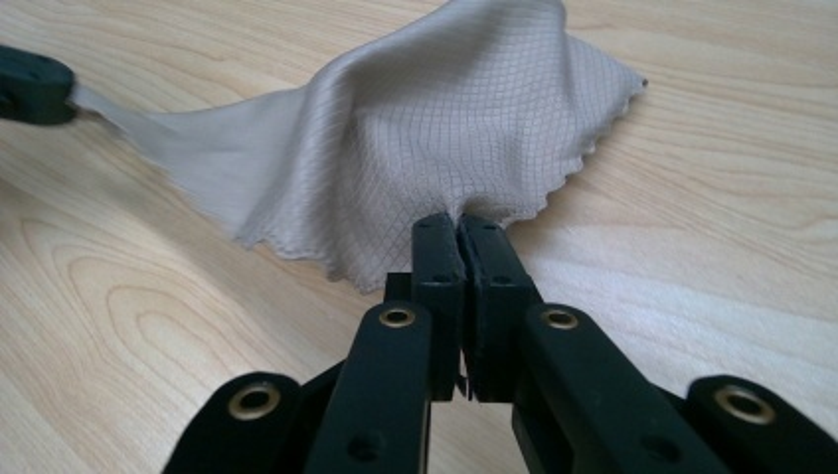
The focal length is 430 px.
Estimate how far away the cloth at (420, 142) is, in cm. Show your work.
Physical span ≈ 19.0 cm
Edge pixels: (188, 197), (634, 93)
Apparent span = sqrt((634 - 188)^2 + (197 - 93)^2) = 458 px
Depth = focal length * physical span / apparent span = 430 * 19.0 / 458 = 17.8 cm
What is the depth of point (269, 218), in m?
0.153
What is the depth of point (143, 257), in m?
0.187
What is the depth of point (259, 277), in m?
0.172
